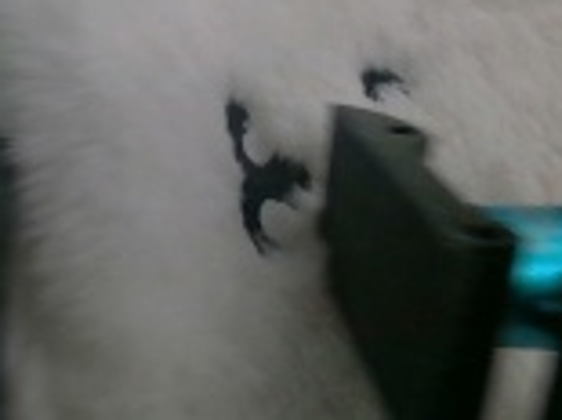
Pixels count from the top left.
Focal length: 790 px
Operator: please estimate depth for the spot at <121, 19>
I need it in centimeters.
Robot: Approx. 11.9 cm.
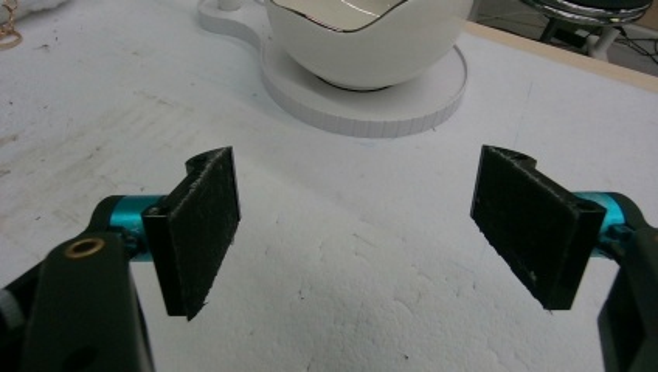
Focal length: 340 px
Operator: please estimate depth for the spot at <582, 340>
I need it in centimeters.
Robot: Approx. 15.5 cm.
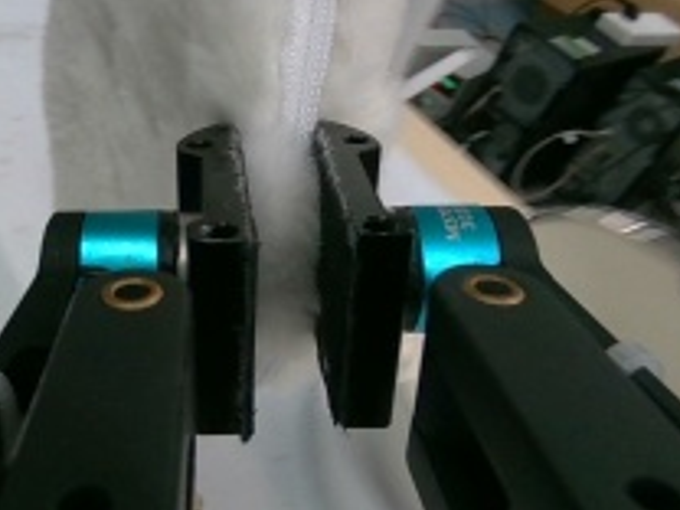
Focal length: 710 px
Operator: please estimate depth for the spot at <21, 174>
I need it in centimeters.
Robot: Approx. 31.5 cm.
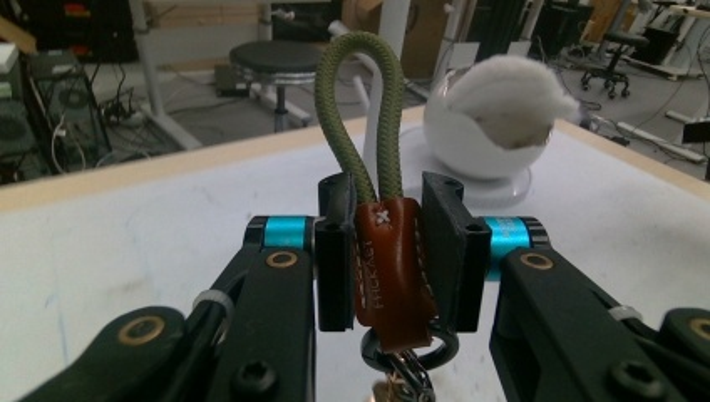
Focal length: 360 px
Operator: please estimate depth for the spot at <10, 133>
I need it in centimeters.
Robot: Approx. 108.2 cm.
